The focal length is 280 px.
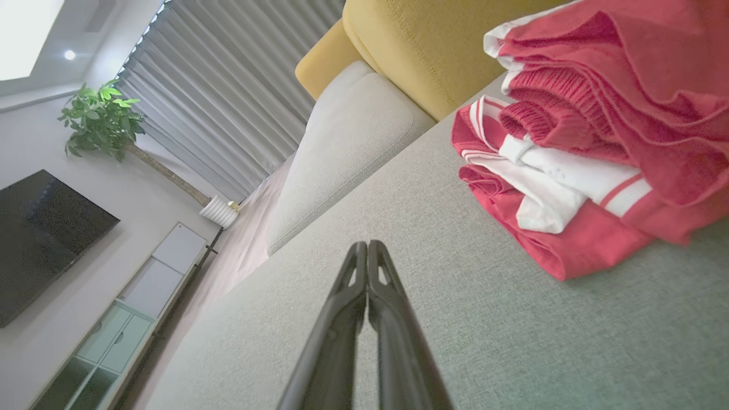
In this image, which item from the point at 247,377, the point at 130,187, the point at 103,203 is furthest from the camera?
the point at 130,187

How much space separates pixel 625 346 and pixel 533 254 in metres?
0.068

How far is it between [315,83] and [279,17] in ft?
3.871

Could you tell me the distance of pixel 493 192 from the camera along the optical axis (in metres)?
0.227

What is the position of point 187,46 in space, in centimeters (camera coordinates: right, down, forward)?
(-207.6, -211.4, 318.7)

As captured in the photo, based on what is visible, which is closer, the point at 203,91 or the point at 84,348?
the point at 84,348

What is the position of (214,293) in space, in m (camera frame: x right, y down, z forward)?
(-1.132, 0.500, 2.098)

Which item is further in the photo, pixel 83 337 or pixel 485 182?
pixel 83 337

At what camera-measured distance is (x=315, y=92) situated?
2746 millimetres

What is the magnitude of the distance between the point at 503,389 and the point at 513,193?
0.131 meters

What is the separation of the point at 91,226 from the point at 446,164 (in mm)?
3241

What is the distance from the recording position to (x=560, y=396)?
13.9 cm

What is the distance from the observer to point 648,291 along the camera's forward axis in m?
0.137

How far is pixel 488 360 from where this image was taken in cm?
17.0

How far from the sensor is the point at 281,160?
13.141 feet

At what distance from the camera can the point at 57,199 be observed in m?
2.275

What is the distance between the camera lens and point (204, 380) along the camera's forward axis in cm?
39.5

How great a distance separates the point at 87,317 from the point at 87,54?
294.3cm

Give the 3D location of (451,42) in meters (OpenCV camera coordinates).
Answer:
(0.147, -0.314, 0.470)

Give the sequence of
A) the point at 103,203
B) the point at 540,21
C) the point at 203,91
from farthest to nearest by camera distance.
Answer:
the point at 203,91 > the point at 103,203 > the point at 540,21

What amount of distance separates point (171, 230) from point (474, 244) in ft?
10.285

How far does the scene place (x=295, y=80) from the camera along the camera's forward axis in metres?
3.465

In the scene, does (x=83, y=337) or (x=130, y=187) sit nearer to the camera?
(x=83, y=337)
